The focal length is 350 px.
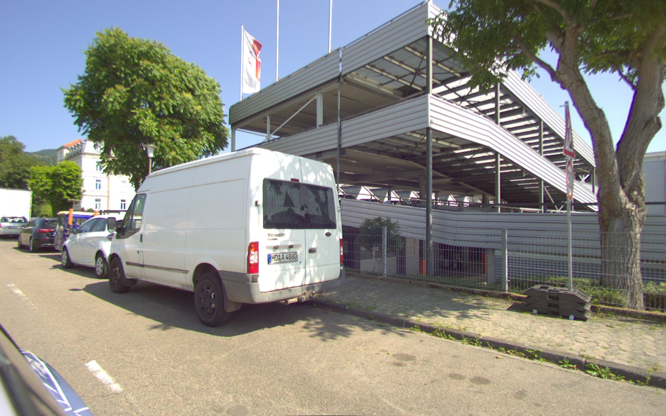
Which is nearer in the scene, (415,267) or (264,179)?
(264,179)

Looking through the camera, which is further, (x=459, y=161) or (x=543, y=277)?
(x=459, y=161)

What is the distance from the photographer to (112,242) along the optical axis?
23.1 ft

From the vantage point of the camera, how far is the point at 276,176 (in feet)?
14.9

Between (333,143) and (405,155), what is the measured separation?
4073 mm

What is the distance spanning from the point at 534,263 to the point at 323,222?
7772 millimetres

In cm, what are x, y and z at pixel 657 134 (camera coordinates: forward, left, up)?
(645, -614, 132)

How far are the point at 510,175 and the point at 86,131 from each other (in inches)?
944

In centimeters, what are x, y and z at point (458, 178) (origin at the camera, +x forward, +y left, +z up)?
(1919, -725, 151)

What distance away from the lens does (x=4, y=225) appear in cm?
2105

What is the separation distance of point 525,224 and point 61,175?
3197 cm

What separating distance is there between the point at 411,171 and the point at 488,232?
11.4m

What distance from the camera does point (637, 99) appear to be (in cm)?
671

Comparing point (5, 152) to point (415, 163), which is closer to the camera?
point (415, 163)

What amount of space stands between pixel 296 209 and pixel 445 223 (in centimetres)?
814

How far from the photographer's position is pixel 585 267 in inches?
359

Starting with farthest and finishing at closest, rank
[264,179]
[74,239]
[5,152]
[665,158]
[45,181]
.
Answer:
[5,152] → [665,158] → [45,181] → [74,239] → [264,179]

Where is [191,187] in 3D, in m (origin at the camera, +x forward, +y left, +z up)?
(5.16, 2.04, 0.29)

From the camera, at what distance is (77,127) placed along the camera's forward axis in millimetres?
20496

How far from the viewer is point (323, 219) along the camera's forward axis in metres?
5.12

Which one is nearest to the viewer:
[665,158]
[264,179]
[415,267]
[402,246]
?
[264,179]

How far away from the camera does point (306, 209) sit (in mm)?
4870

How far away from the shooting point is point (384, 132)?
41.5 ft
